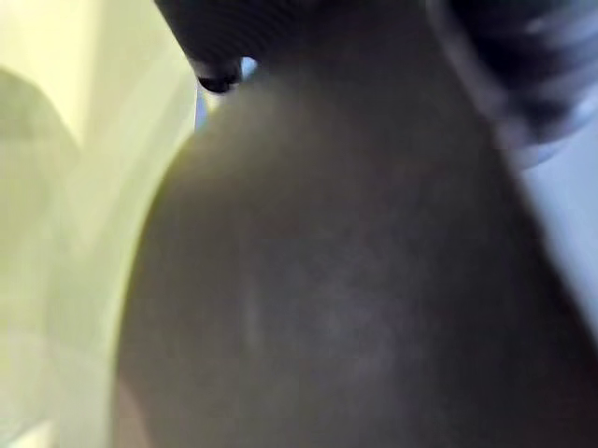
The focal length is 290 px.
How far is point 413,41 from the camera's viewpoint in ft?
0.200

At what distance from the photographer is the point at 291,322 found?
44mm

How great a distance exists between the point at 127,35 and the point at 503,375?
0.468 ft

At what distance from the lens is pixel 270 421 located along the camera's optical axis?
43 mm

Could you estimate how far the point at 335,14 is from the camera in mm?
73

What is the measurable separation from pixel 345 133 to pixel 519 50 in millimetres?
40

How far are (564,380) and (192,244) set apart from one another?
6.6cm

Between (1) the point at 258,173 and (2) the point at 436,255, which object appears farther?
(1) the point at 258,173

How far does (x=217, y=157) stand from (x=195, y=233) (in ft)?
0.176

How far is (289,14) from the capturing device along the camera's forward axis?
72 mm

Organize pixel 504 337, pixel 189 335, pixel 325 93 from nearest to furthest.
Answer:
1. pixel 504 337
2. pixel 189 335
3. pixel 325 93

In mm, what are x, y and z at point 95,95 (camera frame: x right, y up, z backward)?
(-72, 49, -99)

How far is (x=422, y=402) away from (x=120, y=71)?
133 millimetres

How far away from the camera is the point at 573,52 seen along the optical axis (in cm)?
4.8

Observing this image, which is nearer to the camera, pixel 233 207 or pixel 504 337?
pixel 504 337

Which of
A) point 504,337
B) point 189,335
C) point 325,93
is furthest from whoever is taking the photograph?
point 325,93

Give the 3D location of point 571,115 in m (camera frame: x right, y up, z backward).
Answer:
(0.067, 0.031, -0.073)

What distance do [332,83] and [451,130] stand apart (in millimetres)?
54

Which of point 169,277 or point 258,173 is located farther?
point 258,173

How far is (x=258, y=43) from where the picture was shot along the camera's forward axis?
0.258 ft

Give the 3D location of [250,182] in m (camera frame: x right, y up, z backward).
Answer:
(-0.019, 0.019, -0.097)

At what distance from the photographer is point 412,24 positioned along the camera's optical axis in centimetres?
5.8

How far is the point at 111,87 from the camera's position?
10.3cm
